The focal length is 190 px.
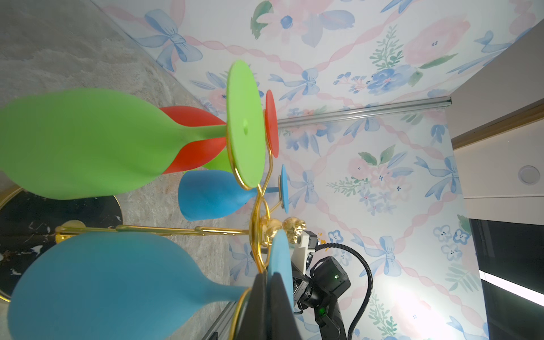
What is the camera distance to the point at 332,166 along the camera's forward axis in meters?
0.853

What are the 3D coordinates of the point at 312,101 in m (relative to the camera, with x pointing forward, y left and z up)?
(0.759, -0.178, 0.272)

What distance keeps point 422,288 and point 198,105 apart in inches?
40.76

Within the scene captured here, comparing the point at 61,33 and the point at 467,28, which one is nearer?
the point at 61,33

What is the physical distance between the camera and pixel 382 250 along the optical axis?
76.2 centimetres

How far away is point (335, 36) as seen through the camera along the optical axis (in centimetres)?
47.0

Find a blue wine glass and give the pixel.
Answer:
(102,288)

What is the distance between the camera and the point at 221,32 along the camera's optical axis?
433mm

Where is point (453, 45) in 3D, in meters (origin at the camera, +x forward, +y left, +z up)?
(0.521, -0.508, 0.331)

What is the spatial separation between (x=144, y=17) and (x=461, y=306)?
4.082 feet

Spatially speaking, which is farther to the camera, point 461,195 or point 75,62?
point 461,195

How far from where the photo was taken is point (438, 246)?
72.5 cm

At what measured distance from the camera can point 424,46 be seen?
522 mm

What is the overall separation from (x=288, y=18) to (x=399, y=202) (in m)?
0.742

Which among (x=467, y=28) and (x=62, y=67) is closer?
(x=62, y=67)

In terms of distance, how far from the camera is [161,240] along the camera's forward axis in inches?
5.69

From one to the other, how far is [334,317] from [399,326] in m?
0.502

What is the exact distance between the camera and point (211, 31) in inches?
16.96
